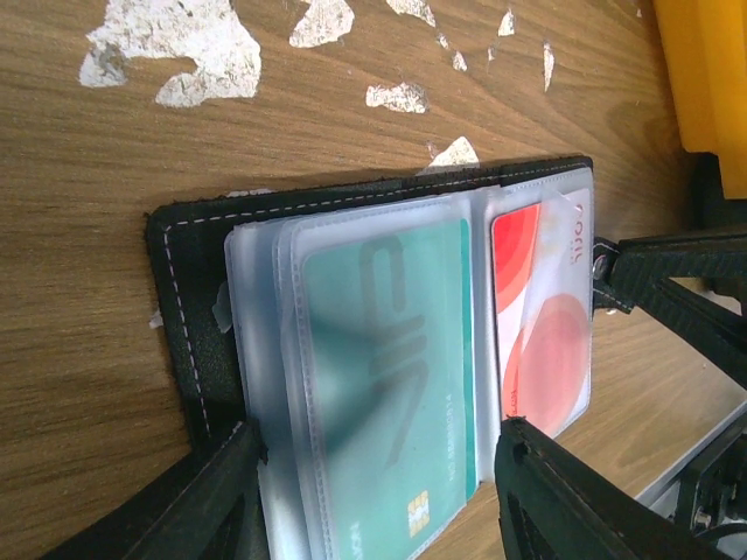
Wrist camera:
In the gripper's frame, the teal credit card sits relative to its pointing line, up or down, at 1.0 inches up.
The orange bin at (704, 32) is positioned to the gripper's right.
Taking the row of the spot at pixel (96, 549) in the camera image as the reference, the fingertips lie above it.
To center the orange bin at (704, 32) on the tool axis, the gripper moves 4.8 inches right and 3.3 inches up.
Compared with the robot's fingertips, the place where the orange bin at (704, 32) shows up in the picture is higher.
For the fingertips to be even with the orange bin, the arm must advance 4.8 inches.
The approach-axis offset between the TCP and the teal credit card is 0.7 inches.
